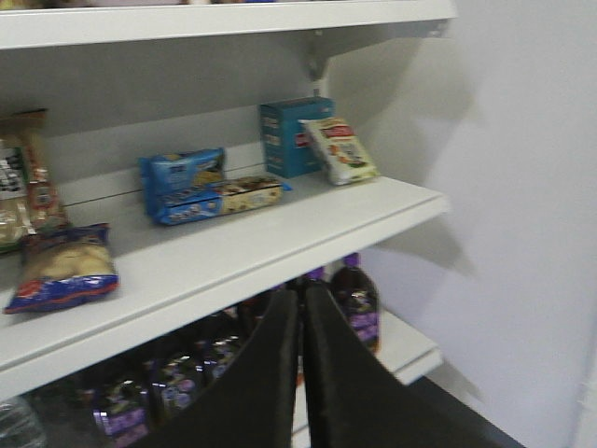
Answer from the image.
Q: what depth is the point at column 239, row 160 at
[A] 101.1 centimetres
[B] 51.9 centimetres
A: [A] 101.1 centimetres
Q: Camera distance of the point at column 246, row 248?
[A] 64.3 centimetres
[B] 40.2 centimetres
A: [A] 64.3 centimetres
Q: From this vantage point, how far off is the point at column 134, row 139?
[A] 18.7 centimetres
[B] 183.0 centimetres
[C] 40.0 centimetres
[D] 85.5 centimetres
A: [D] 85.5 centimetres
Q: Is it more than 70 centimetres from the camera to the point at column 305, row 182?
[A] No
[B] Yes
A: [B] Yes
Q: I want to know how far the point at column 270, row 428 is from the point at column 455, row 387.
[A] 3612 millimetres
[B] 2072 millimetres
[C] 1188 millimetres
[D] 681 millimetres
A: [C] 1188 millimetres
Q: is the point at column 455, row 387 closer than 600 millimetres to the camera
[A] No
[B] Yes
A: [A] No
